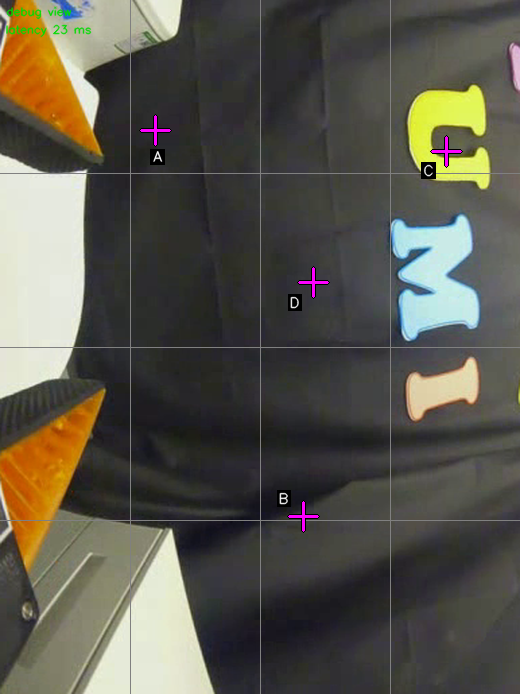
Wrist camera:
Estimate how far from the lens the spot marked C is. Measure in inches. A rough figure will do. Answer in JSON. {"estimate_in": 45}
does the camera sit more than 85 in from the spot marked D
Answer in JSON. {"estimate": false}
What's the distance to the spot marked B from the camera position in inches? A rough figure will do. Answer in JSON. {"estimate_in": 47}
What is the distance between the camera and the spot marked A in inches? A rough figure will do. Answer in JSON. {"estimate_in": 41}
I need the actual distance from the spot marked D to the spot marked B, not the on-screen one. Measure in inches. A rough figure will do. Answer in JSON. {"estimate_in": 26}
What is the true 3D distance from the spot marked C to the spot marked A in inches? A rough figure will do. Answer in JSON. {"estimate_in": 39}
